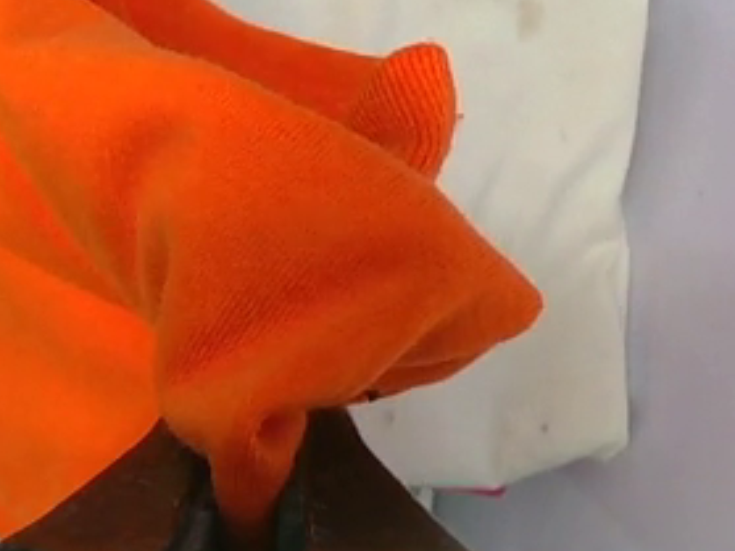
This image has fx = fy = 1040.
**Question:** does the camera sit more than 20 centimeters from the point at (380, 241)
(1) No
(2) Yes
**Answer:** (1) No

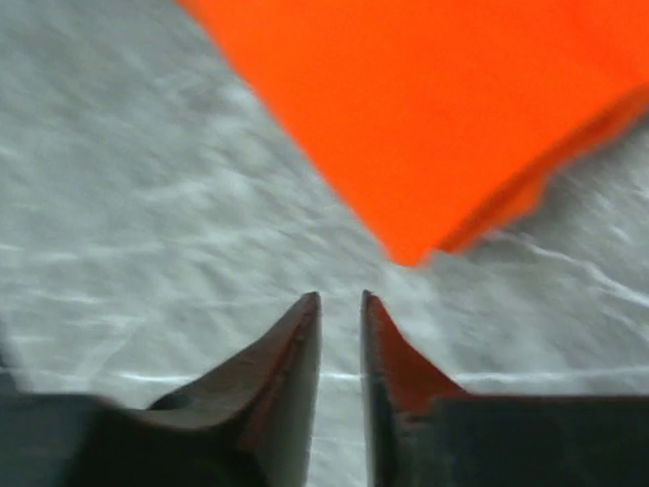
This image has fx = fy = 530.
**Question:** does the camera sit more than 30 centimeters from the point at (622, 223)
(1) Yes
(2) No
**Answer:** (2) No

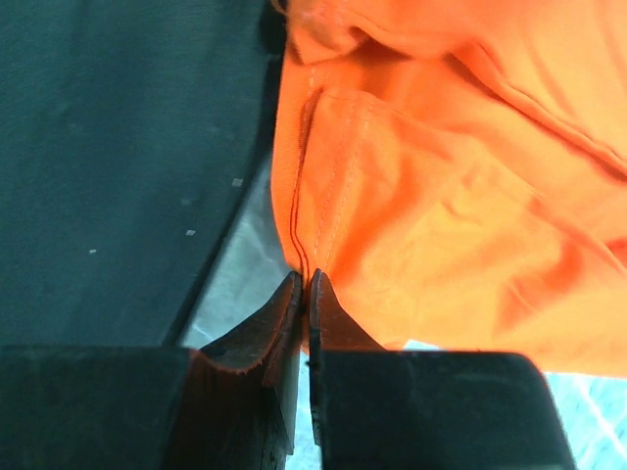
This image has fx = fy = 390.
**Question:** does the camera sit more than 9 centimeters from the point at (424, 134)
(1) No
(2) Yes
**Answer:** (2) Yes

